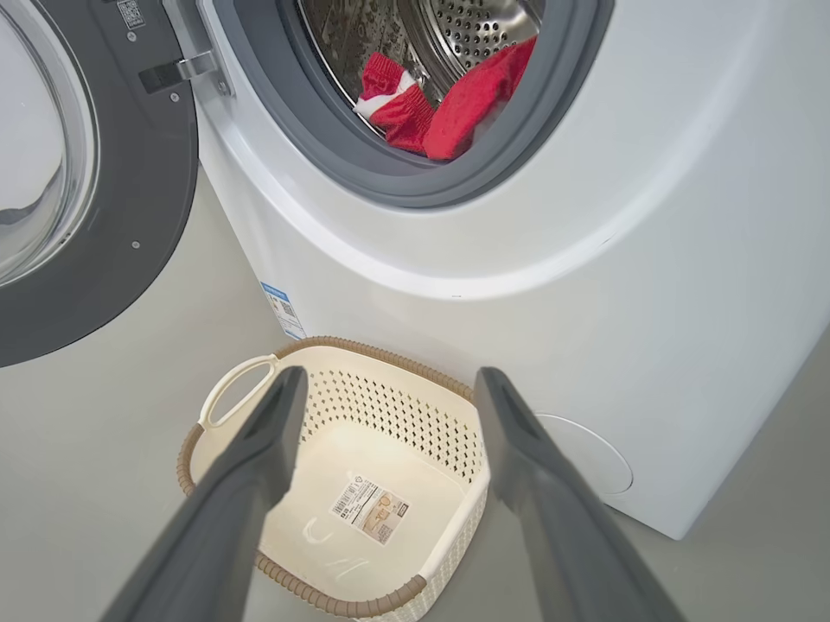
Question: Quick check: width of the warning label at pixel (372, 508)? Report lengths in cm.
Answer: 4.9 cm

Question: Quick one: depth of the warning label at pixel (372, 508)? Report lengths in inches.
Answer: 18.2 in

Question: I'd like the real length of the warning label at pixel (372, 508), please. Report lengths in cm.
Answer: 7.3 cm

